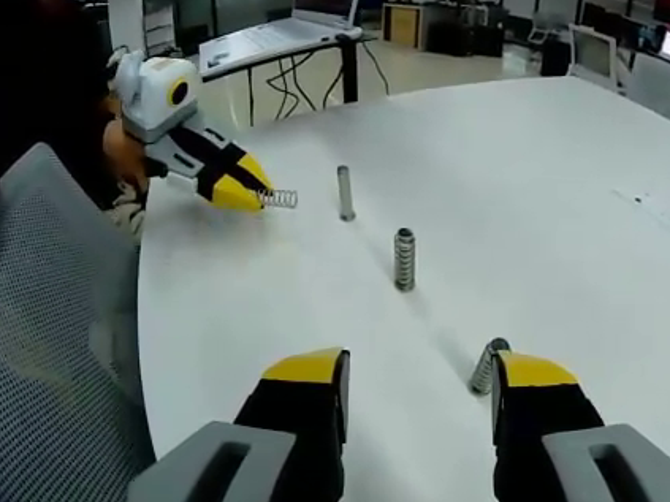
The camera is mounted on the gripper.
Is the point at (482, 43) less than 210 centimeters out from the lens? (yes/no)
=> No.
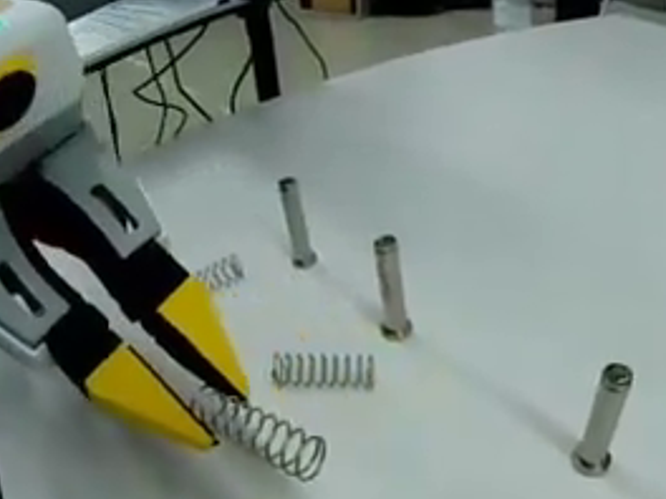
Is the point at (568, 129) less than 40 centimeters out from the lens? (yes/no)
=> No.
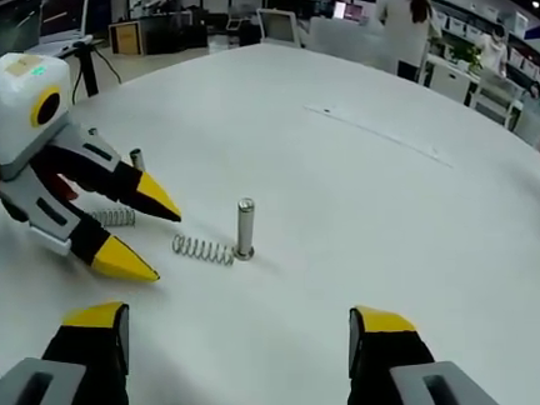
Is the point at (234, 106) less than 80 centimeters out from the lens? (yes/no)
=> Yes.
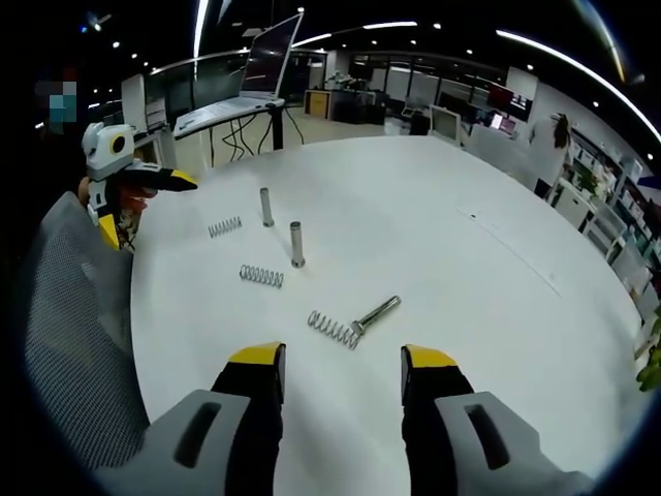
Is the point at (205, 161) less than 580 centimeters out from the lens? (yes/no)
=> Yes.
